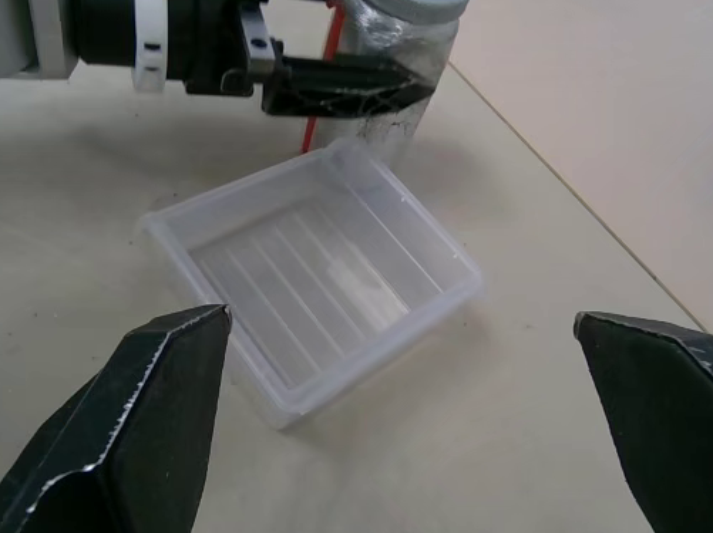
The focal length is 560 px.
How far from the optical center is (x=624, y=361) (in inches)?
3.42

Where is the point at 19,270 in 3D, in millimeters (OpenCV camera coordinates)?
(-133, 2, 219)

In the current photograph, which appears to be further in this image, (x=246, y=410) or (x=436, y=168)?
(x=436, y=168)

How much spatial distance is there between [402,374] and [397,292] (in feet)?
0.133

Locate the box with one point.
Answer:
(323, 287)

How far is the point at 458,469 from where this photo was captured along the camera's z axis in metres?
0.219

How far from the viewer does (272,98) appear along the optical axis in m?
0.211

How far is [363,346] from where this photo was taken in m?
0.231

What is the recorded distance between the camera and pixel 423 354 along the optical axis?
0.244 m

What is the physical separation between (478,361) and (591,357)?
0.506 ft

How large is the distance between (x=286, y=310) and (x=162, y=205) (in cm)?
7.6

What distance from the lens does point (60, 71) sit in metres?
0.200

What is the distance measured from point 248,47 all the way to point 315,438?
144mm

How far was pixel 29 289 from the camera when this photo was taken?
21.6cm

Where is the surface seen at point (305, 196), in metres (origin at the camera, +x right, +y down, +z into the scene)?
(-0.025, -0.034, 0.277)

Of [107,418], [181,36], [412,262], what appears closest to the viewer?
[107,418]

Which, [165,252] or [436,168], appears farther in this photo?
[436,168]

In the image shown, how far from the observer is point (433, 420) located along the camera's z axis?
0.228 metres
